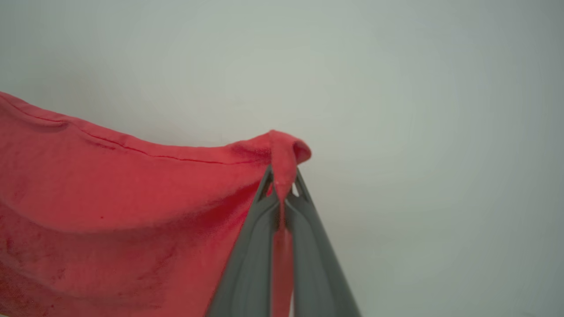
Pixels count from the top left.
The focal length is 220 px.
[request] Is the separation between the point at [377, 234] and the camera under 20 cm? Write 1 for yes and 0 for no.
[reply] 0
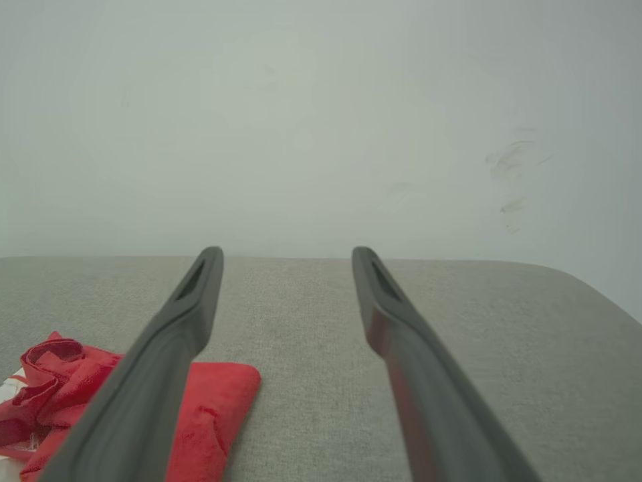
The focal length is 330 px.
[request] Is the separation between the garment at pixel [73, 395] and the camera under 50 cm? Write 1 for yes and 0 for no.
[reply] 1
